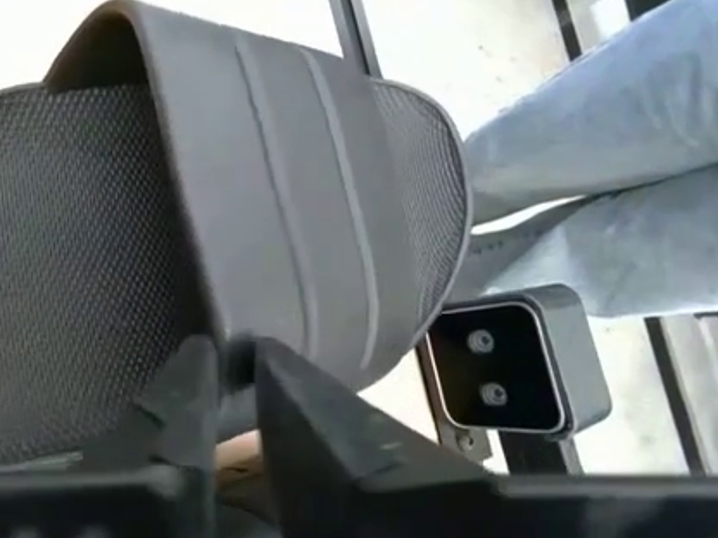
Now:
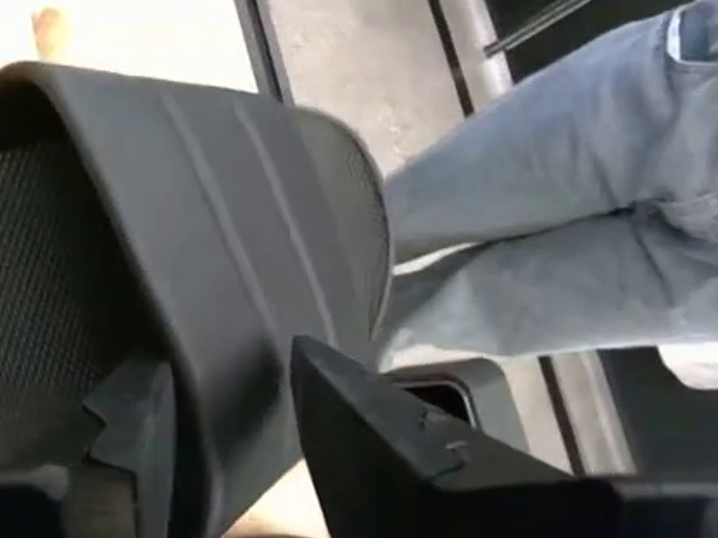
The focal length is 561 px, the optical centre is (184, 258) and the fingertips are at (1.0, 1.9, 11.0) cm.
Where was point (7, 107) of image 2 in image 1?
[104, 46]
